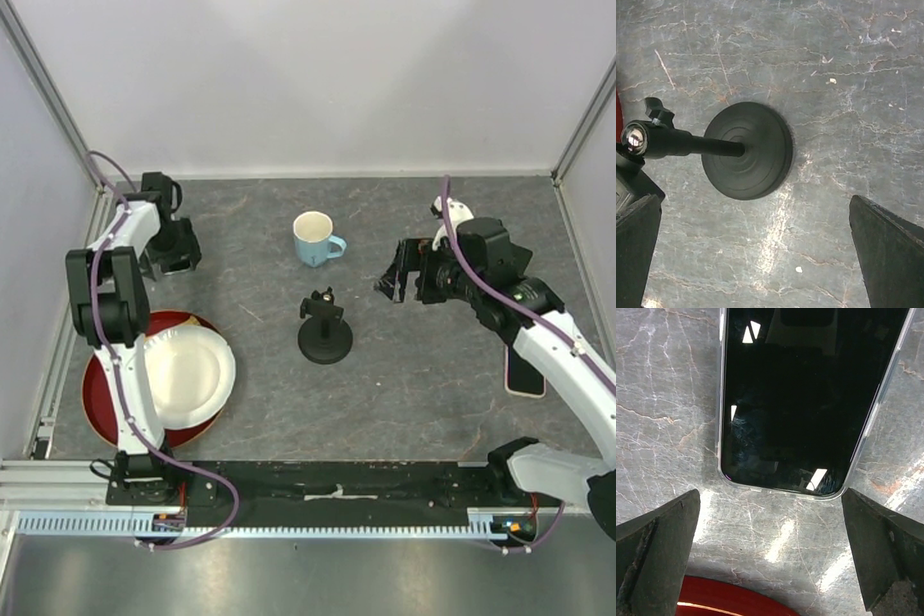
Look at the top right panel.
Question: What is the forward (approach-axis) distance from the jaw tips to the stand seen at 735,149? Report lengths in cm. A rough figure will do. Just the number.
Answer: 15

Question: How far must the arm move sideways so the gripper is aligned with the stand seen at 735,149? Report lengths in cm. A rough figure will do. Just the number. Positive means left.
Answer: 2

